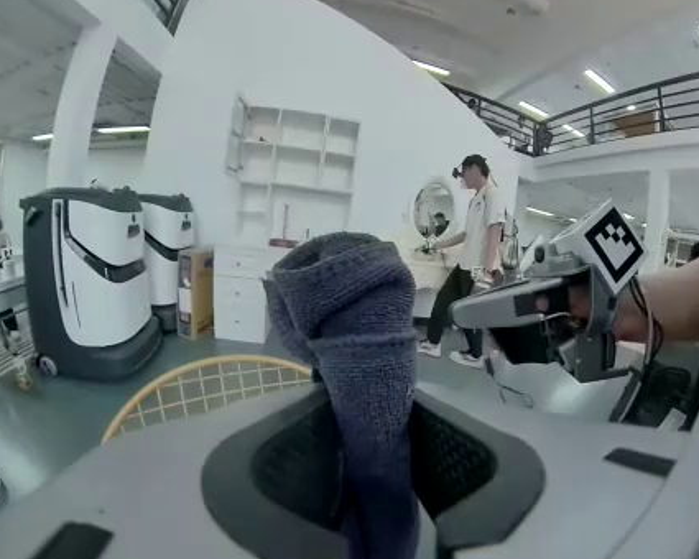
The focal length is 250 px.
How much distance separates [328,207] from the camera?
2155 millimetres

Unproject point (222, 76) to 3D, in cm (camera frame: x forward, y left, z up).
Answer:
(178.5, 124.0, 189.5)

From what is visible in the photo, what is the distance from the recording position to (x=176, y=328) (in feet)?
5.85

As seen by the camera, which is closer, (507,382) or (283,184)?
(507,382)

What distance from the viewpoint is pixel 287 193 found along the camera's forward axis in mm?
2076

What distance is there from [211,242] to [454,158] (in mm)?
2491

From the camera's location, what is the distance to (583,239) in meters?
0.17

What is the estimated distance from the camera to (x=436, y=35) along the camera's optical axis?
12.954ft

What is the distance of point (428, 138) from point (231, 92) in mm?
1936

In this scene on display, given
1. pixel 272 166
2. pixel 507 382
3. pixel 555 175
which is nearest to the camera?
pixel 507 382

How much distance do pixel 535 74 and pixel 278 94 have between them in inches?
240.47

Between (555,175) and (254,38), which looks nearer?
(254,38)

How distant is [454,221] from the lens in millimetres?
2305

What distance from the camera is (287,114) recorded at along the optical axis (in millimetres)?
1837

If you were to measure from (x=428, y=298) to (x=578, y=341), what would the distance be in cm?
245.3

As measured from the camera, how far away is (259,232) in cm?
214.0

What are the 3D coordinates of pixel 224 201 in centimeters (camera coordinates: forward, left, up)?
(206.9, 114.5, 69.3)
